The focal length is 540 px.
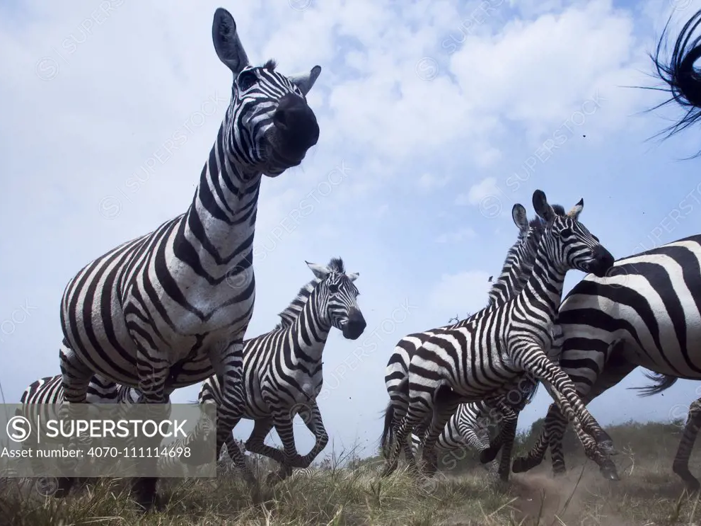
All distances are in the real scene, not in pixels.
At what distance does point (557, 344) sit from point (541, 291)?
547 millimetres

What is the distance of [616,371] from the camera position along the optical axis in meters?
5.62

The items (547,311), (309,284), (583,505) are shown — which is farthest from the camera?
(309,284)

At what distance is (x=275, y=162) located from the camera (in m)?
3.74

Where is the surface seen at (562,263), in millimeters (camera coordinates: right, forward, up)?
(2095, 5319, -7)

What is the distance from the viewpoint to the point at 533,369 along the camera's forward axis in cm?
480

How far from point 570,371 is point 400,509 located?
2230 millimetres

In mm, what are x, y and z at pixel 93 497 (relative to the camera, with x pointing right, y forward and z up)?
(-1496, 3142, -1364)

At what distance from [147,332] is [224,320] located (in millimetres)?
565

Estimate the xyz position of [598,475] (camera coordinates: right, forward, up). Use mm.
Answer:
(2172, 4697, -1856)

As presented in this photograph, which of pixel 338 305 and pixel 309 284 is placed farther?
pixel 309 284

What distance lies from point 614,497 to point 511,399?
1911 millimetres

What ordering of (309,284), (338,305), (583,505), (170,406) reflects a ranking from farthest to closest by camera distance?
(309,284) > (338,305) > (170,406) > (583,505)

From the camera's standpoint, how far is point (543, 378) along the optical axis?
15.4 feet

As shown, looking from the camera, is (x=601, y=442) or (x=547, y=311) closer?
(x=601, y=442)

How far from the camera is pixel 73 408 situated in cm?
518

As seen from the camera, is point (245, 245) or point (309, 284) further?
point (309, 284)

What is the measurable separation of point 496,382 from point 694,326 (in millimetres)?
1878

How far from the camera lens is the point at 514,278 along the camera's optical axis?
7439mm

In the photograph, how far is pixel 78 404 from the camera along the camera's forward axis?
5239 mm

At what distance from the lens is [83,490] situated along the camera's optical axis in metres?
4.11

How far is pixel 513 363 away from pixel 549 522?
1938 mm

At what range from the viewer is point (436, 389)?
6.16 meters
